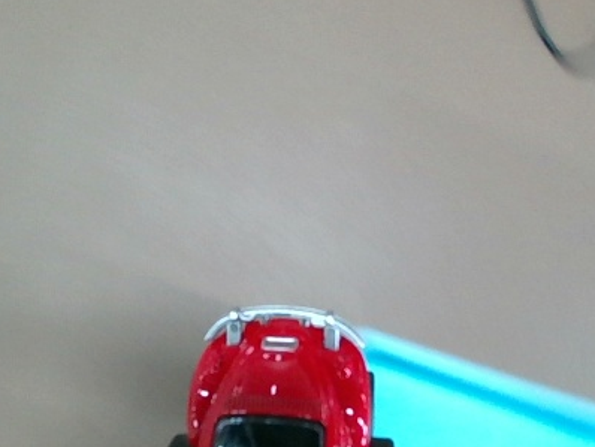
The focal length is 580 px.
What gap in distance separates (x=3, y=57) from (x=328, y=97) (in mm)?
186

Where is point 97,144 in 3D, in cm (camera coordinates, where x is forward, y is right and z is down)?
(33.8, -11.3, -4.5)

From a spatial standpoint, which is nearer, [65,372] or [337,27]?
[65,372]

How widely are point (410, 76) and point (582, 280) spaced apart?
0.534 ft

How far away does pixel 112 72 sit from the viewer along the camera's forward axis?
0.34 metres

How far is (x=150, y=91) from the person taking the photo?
0.34 m

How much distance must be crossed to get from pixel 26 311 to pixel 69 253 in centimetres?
4.0

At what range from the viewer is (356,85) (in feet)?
1.15

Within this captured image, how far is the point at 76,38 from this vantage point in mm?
345

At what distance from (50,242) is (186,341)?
3.69 inches

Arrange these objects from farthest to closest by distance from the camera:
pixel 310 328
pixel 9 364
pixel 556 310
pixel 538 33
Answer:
1. pixel 538 33
2. pixel 556 310
3. pixel 9 364
4. pixel 310 328

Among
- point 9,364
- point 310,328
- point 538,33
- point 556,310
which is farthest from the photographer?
point 538,33

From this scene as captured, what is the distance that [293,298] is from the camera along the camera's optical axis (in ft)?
1.09

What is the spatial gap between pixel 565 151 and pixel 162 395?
282 mm

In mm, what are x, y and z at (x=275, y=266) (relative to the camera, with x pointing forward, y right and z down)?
(334, -12, 25)

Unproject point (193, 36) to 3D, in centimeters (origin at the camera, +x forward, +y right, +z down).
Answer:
(34.9, -6.0, -10.9)

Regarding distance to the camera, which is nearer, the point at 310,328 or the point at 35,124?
the point at 310,328

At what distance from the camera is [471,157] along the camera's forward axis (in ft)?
1.15

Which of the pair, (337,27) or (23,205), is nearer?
(23,205)

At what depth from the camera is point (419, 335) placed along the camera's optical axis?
33.4cm

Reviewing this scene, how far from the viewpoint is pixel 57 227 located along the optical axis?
0.33 meters

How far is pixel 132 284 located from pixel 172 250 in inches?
1.16

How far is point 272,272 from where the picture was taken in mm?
334
